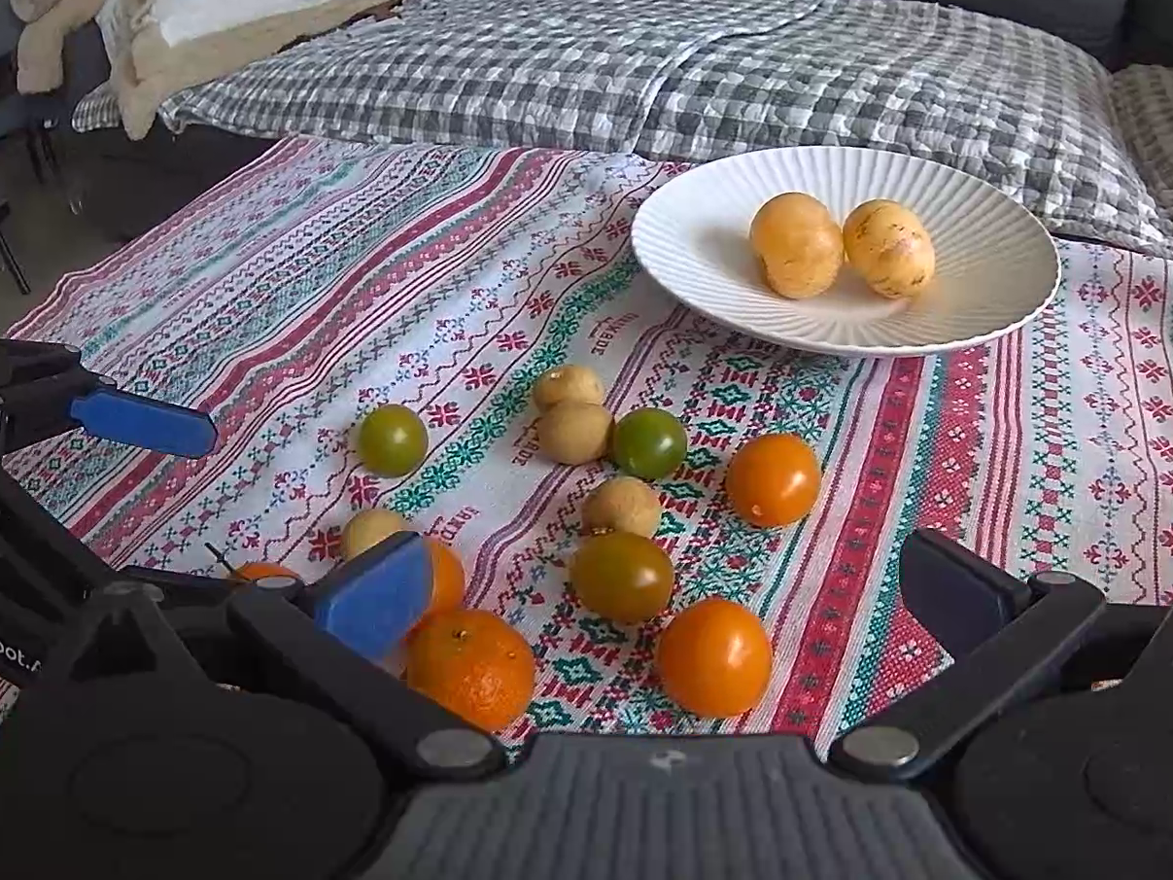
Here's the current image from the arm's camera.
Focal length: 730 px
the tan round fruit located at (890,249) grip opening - 5.0 cm
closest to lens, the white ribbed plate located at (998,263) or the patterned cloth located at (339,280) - the white ribbed plate
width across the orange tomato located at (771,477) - 3.3 cm
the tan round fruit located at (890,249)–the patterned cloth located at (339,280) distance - 31.2 cm
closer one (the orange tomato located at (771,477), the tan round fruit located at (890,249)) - the orange tomato
